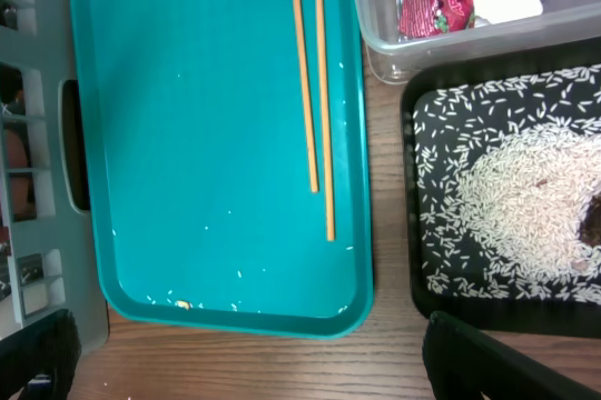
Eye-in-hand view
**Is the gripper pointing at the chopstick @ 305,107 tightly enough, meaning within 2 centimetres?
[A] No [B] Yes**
A

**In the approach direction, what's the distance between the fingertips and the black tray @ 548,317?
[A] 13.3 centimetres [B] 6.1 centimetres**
A

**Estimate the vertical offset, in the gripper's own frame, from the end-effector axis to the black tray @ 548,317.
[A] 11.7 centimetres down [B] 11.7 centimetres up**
A

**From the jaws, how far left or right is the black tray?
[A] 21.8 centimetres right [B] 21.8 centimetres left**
A

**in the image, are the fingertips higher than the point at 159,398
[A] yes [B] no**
A

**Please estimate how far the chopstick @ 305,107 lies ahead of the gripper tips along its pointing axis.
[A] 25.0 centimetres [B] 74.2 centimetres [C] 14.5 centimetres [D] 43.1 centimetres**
A

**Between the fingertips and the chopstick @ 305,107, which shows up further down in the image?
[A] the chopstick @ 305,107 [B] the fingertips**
B

